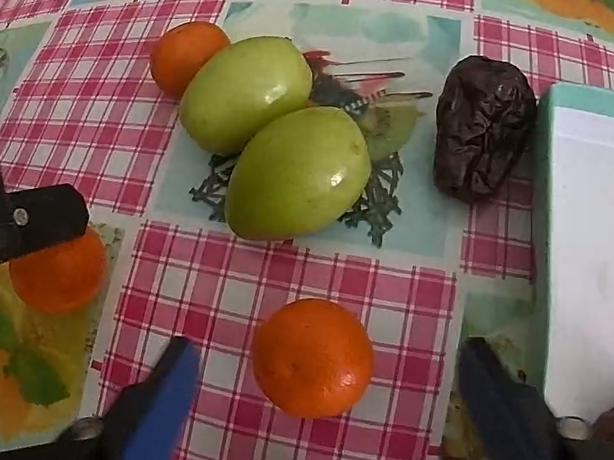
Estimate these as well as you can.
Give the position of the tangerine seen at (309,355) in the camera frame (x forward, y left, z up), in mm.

(112, 4, -33)

